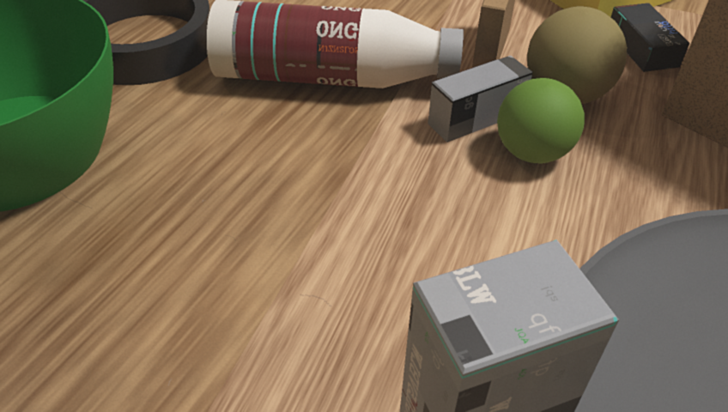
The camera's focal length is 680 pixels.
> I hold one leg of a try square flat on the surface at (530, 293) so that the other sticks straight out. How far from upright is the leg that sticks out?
0°
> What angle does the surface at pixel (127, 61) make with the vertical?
0°
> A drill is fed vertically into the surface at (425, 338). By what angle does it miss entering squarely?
90°
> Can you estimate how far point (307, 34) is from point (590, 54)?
160 millimetres
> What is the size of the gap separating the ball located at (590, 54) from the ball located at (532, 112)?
12 millimetres
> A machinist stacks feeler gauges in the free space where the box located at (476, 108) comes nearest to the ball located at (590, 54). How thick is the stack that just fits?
7 millimetres
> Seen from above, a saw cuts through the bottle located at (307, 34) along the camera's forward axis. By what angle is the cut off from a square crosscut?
6°
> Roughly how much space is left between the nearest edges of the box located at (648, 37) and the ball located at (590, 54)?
34 millimetres
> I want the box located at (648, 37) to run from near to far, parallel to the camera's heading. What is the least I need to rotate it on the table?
13°
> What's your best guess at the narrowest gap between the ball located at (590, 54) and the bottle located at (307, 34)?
40 millimetres
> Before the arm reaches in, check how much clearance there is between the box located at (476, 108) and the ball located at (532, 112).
7 millimetres
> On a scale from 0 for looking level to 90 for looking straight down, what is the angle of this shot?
46°
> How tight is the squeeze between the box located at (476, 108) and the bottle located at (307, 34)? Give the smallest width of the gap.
11 millimetres
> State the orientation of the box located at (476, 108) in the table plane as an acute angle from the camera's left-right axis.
30°
